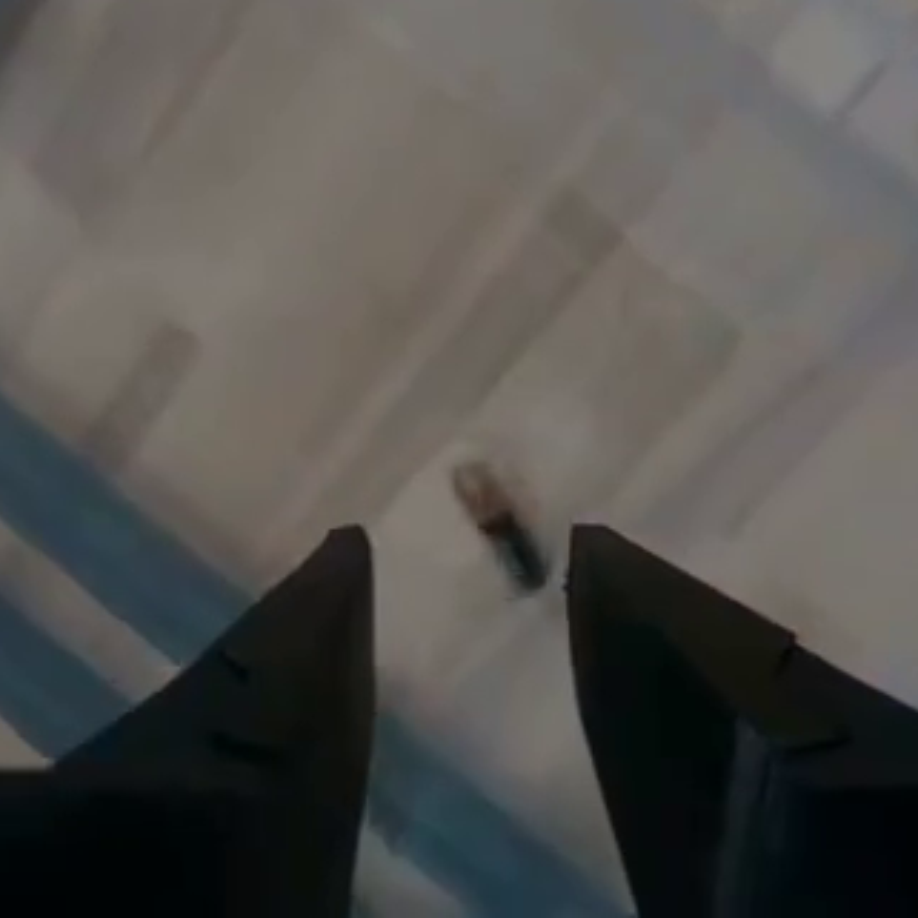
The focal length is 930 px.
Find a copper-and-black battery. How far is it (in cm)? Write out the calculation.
Pixel: (487, 501)
Opposite edges: (464, 467), (541, 584)
Apparent span = sqrt((541 - 464)**2 + (584 - 467)**2) = 140 px
True span ~ 3.8 cm
Depth = focal length * true span / apparent span = 930 * 3.8 / 140 = 25.2 cm
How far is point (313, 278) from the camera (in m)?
0.25
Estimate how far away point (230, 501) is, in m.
0.27
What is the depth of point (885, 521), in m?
0.23
